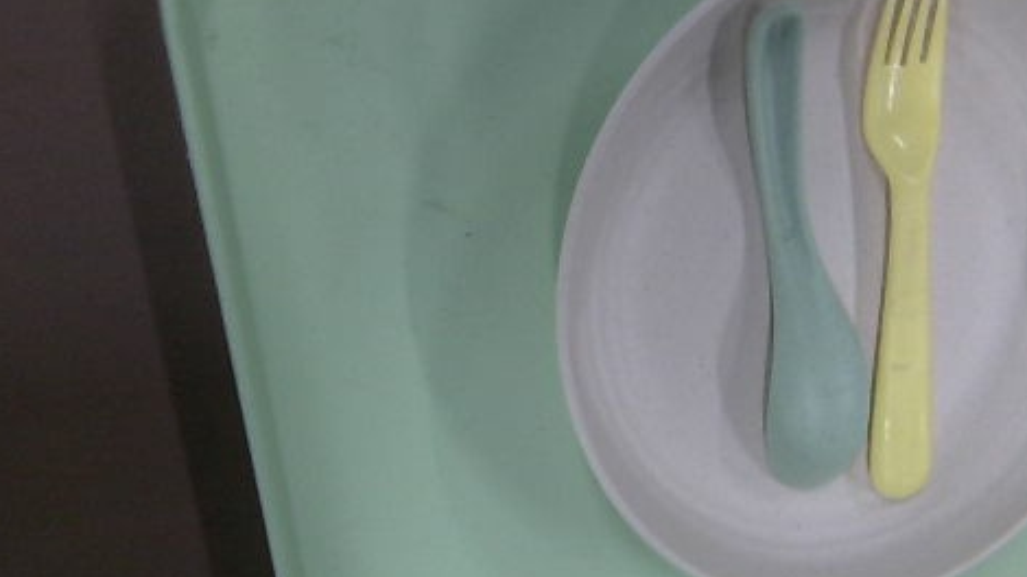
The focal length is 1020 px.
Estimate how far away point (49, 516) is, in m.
0.239
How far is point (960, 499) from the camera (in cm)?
33.2
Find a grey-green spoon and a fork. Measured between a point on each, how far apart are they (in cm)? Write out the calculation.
Grey-green spoon: at (816, 401), depth ≈ 30.1 cm
Fork: at (903, 92), depth ≈ 27.9 cm
Offset across the image ≈ 8.7 cm
Depth offset = 30.1 - 27.9 = 2.2 cm
Total distance = sqrt(offset across the image^2 + depth offset^2) = sqrt(8.7^2 + 2.2^2) = 9.0 cm
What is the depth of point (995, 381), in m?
0.329
